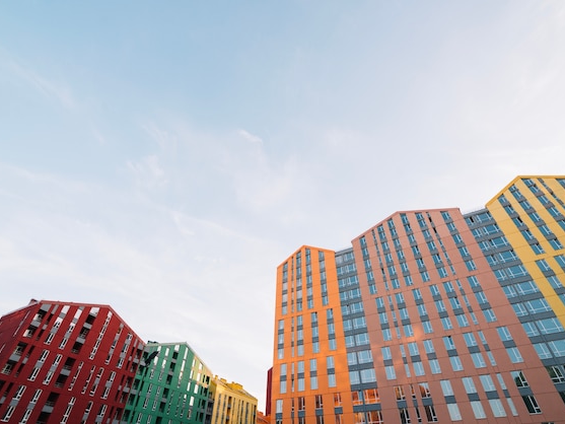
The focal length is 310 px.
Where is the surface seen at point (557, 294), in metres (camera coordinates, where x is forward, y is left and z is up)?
(43.19, -38.94, -11.73)

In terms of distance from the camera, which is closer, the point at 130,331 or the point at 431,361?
the point at 431,361

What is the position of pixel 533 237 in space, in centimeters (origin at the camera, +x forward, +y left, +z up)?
(4933, -4048, -421)

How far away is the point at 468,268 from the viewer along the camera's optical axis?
5150cm

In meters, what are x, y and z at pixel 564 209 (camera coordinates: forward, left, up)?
(49.00, -45.33, 0.37)

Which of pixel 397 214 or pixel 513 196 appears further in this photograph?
pixel 397 214

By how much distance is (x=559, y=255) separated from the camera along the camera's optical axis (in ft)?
151

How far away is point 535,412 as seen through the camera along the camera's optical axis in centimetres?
3740

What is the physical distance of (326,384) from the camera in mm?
52148

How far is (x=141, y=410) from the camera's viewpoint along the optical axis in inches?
2817

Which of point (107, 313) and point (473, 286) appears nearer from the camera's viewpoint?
point (473, 286)

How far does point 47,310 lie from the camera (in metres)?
60.4

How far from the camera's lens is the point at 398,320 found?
52.6m

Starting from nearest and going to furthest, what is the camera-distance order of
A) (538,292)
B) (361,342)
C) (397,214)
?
1. (538,292)
2. (361,342)
3. (397,214)

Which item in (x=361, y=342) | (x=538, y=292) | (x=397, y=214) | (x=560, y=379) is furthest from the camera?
(x=397, y=214)

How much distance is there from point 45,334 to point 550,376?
8060 cm

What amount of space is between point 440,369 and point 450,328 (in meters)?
6.44

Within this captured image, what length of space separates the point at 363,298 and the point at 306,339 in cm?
1323

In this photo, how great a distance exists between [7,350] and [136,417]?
102 feet

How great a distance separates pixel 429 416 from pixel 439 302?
16575 millimetres

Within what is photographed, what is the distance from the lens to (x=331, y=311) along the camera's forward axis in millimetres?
59998

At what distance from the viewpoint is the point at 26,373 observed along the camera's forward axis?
178 feet

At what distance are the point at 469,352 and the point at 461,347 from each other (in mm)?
1155
